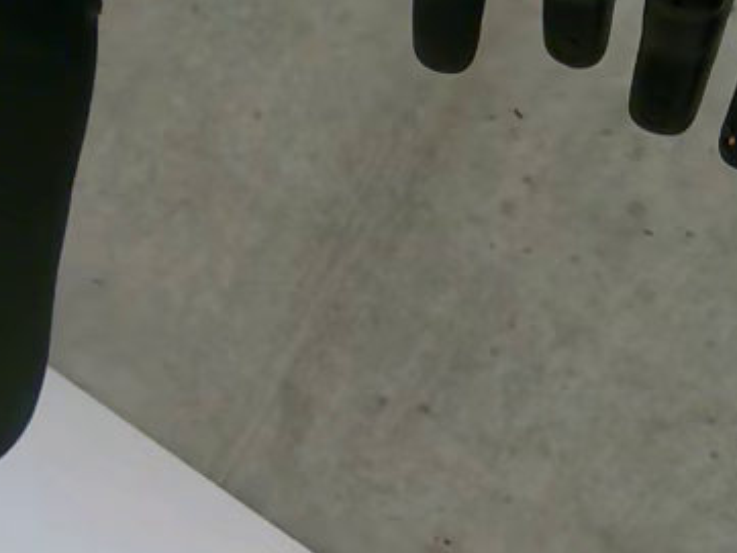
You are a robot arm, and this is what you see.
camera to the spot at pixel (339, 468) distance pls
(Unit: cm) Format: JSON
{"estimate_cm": 71.7}
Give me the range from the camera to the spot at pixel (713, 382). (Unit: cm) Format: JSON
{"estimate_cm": 62.4}
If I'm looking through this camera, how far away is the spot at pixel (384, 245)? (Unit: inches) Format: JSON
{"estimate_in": 28.2}
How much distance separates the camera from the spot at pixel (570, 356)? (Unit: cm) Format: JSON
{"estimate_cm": 66.0}
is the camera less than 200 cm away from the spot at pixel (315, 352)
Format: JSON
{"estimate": true}
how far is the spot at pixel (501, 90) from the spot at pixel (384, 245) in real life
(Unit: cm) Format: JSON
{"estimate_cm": 16.5}
